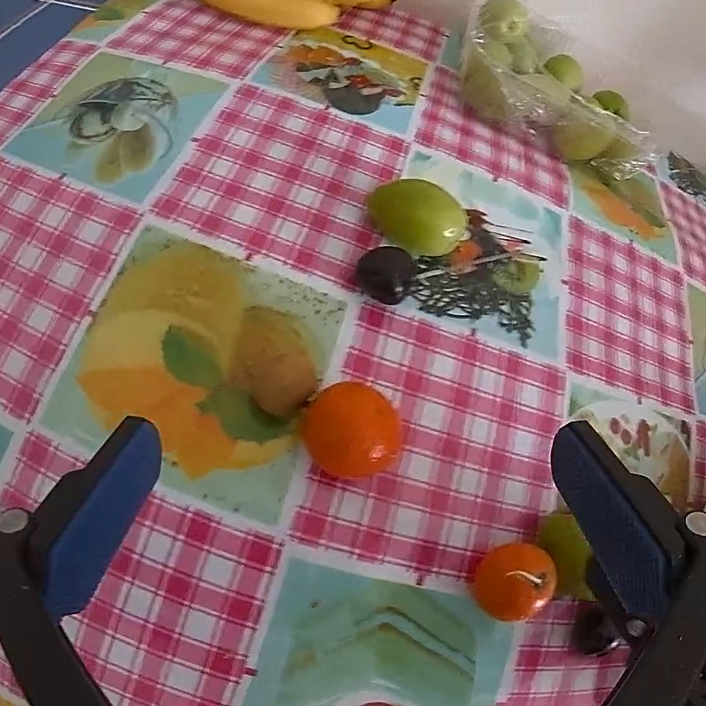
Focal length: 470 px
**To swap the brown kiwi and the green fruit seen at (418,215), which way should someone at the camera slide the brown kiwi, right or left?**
Right.

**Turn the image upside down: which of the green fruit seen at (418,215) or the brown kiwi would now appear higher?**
The brown kiwi.

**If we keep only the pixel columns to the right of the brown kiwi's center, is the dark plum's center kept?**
Yes.

